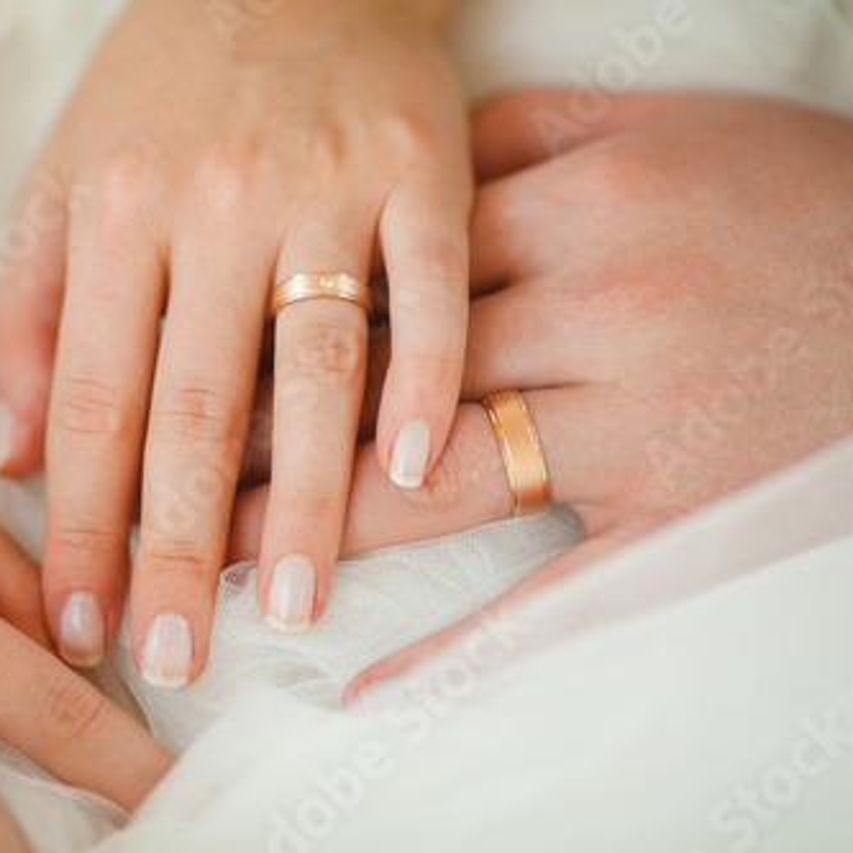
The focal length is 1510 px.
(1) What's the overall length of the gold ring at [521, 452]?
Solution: 2.1 centimeters
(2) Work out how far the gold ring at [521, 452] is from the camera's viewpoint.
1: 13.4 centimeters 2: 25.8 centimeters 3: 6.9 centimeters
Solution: 2
